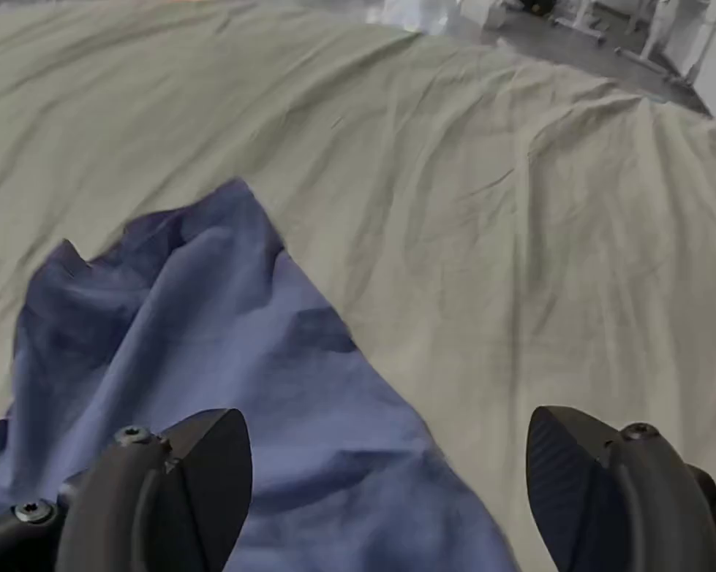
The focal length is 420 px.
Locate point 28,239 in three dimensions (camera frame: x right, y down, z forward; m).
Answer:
(-0.230, -0.024, 0.231)

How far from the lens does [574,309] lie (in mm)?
239

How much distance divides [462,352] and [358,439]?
7.6 centimetres

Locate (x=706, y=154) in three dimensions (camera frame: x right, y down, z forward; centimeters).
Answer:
(48.6, -17.0, 42.1)

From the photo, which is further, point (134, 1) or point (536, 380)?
point (134, 1)

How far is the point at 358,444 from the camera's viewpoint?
172mm

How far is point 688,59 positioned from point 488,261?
11.443 feet

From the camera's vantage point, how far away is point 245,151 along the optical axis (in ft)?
1.021

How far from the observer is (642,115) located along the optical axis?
1.532 feet

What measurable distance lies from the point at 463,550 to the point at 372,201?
0.725 feet

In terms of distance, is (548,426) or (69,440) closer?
(548,426)

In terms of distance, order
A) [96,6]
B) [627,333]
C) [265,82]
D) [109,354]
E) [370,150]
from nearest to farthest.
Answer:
[109,354]
[627,333]
[370,150]
[265,82]
[96,6]

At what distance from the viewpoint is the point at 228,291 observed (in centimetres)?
22.2

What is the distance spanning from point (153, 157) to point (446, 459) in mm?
297

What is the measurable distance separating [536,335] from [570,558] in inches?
6.44

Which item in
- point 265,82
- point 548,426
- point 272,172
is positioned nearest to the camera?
point 548,426

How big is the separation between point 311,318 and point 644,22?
16.814 ft

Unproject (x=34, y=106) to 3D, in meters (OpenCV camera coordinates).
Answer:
(-0.364, -0.182, 0.340)

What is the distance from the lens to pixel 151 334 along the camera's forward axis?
195 mm

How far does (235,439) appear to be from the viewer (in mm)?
108

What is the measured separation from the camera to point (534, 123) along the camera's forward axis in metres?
0.394

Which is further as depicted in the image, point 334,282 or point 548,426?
point 334,282

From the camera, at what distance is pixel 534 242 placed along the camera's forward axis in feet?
0.897
